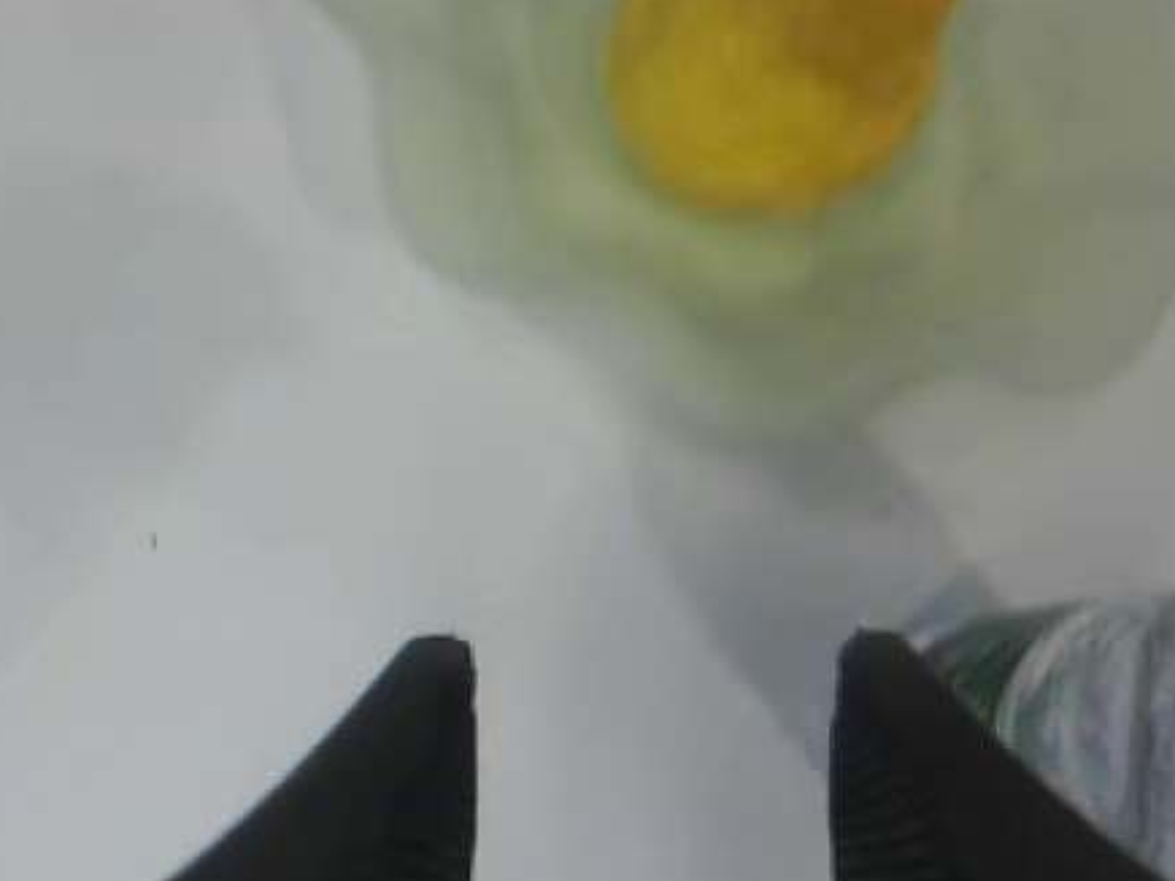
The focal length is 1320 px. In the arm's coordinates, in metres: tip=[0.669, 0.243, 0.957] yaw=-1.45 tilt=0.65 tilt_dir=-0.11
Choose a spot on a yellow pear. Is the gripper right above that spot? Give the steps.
Yellow pear: pixel (781, 49)
Where the gripper would land: (509, 735)
Error right in the picture: about 0.047 m
Error up in the picture: about 0.134 m
Picture right, in the arm's axes = (cos(yaw), sin(yaw)) = (cos(-1.45), sin(-1.45)) = (0.121, -0.993)
Picture up, in the arm's axes = (-sin(yaw), cos(yaw)) = (0.993, 0.121)
Move = error right * picture right + error up * picture up = 0.047 * (0.121, -0.993) + 0.134 * (0.993, 0.121) = (0.139, -0.030) m
New position = tip + move = (0.669, 0.243) + (0.139, -0.030) = (0.808, 0.213) m
Distance to move = sqrt(0.139^2 + (-0.030)^2) = 0.142 m
Lined up (within 0.02 m)? 0.142 >= 0.02, so no
